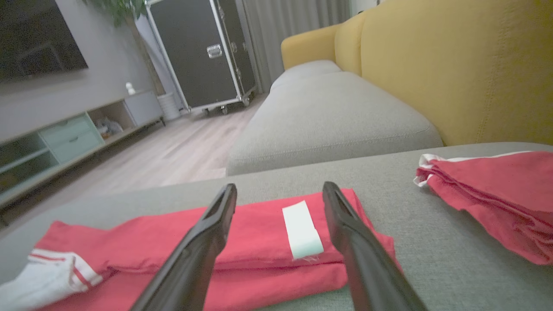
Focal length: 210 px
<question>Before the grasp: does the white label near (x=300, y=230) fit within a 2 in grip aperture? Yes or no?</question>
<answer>yes</answer>
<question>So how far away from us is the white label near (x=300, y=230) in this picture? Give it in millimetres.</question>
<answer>The camera is 190 mm from the white label near (x=300, y=230).</answer>
